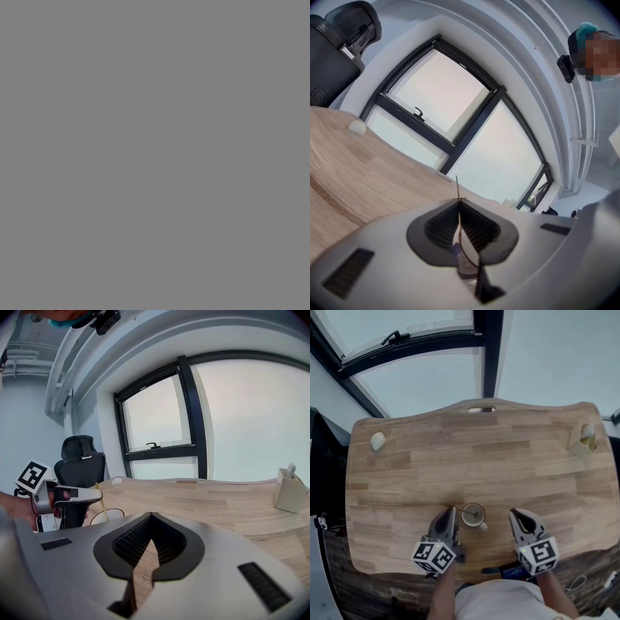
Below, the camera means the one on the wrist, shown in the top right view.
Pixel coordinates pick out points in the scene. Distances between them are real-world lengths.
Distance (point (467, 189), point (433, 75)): 98.8 cm.
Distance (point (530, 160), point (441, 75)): 164.6 cm.
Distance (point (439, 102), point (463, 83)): 30.2 cm.
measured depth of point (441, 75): 66.0 cm.
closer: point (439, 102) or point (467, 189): Point (467, 189).
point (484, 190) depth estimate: 112.9 cm.
